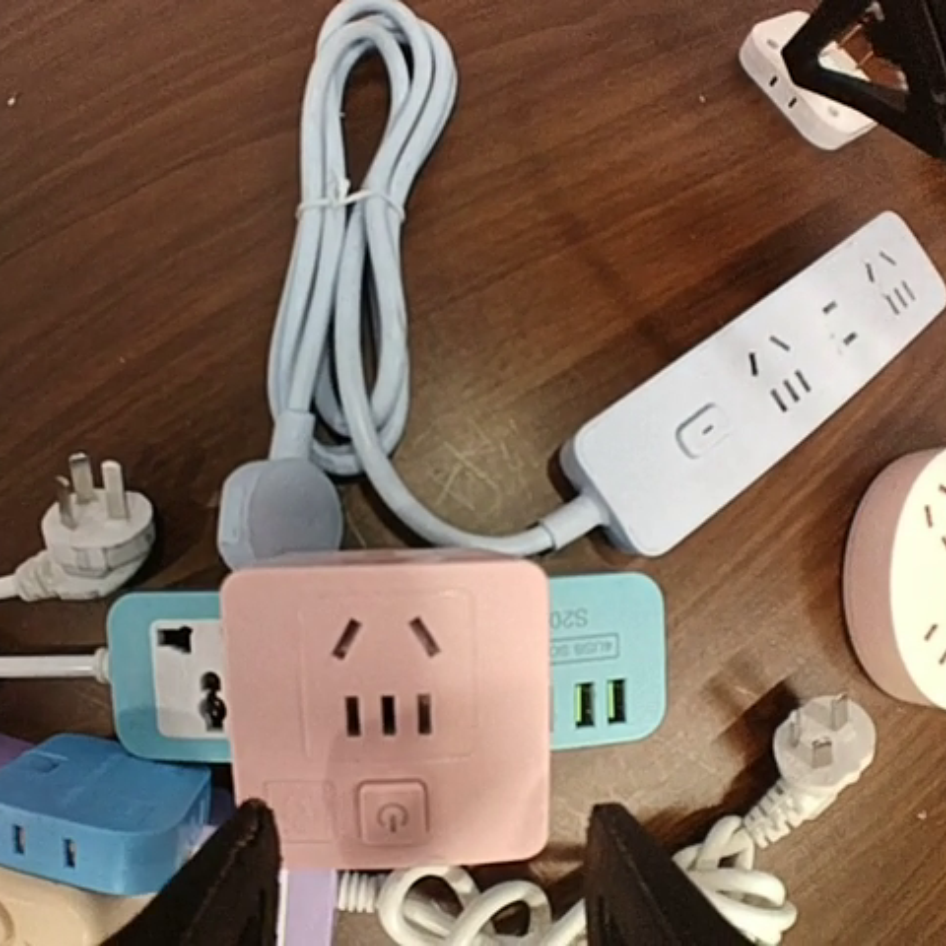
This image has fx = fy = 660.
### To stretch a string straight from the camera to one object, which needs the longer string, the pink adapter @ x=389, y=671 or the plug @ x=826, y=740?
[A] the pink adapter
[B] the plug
B

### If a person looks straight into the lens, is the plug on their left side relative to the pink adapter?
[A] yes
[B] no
A

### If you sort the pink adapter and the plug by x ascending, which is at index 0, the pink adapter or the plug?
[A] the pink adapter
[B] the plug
A

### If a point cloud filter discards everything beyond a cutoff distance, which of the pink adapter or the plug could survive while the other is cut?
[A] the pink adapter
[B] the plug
A

